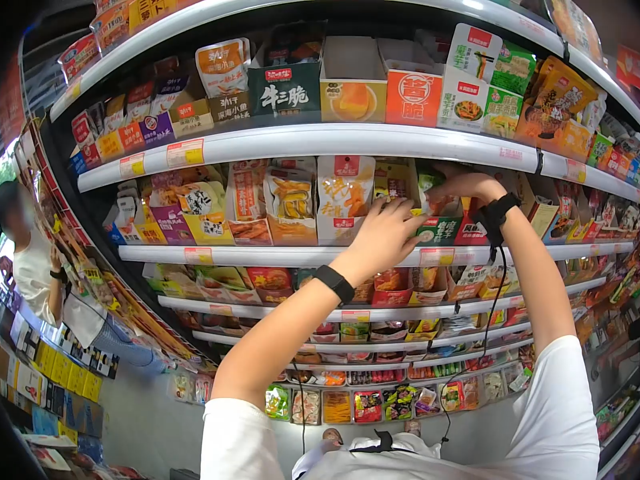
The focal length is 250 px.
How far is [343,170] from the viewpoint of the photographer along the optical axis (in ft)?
1.255

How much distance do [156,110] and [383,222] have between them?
0.425m

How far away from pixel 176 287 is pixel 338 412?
0.999m

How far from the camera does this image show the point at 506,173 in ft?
1.373

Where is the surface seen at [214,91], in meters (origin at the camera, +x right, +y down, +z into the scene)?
(-0.147, -0.201, 0.268)

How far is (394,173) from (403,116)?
18.6 cm

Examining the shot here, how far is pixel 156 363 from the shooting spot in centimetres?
112.1

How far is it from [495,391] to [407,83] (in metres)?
1.624

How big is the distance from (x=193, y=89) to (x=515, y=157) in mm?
516

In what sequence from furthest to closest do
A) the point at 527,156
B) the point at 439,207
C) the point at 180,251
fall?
the point at 180,251 → the point at 439,207 → the point at 527,156

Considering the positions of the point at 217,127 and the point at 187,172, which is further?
the point at 187,172

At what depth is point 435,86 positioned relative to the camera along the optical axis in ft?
0.757

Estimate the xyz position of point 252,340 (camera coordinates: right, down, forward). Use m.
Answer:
(-0.083, 0.122, 0.274)

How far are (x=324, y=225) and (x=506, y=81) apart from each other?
0.371 m

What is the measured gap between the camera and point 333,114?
279 millimetres

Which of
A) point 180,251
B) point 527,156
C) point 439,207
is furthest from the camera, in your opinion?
point 180,251

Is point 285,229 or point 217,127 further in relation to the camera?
point 285,229

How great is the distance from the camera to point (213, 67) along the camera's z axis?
0.234 meters

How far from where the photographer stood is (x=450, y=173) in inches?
14.09

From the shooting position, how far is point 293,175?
0.413 m

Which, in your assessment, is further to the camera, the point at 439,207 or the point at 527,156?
the point at 439,207

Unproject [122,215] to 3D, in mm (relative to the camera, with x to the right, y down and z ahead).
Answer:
(-488, -59, 455)

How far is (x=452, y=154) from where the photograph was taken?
272 millimetres
